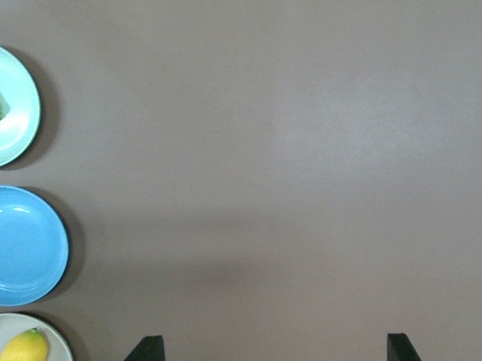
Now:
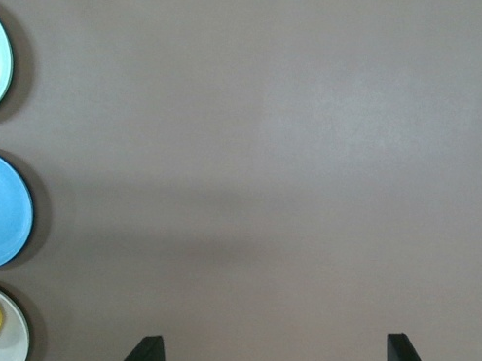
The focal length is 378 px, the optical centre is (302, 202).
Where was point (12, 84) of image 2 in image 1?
[41, 125]
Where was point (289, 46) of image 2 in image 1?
[294, 62]
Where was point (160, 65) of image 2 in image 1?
[174, 93]
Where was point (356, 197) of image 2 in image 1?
[373, 197]
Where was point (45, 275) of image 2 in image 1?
[83, 303]
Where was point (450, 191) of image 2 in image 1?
[462, 182]
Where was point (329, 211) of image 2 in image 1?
[348, 214]
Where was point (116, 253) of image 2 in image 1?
[148, 275]
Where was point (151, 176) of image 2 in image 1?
[175, 198]
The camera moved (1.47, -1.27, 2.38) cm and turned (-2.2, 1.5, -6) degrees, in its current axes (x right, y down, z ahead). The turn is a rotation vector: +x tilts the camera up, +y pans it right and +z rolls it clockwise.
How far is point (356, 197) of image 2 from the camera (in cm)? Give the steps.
Same point in image 1: (373, 197)
Lens distortion: small
Without the rotation = (373, 197) rotated by (2.2, -1.5, 6) degrees = (364, 189)
Parallax in x = 364 - 356 = 8 px, too small to triangulate
Depth by eye ≈ 60.9 cm
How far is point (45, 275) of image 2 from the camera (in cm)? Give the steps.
Same point in image 1: (83, 303)
Lens distortion: small
Without the rotation = (83, 303) rotated by (2.2, -1.5, 6) degrees = (63, 265)
Parallax in x = 63 - 45 = 18 px
Pixels from centre = 63 - 302 = -239 px
Depth = (focal length · move right - pixels from centre · move ahead) / parallax = (378 · 1.47 - (-239) · 2.38) / 18 = (555.66 - (-568.82)) / 18 = 1124.48 / 18 = 62.5 cm
